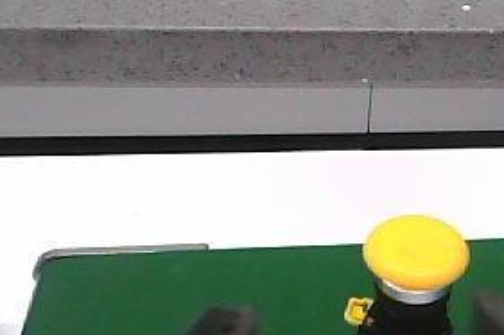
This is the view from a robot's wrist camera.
Could a parallel gripper set to 20 mm close around the yellow button near x=417, y=251?
A: Yes
B: No

B

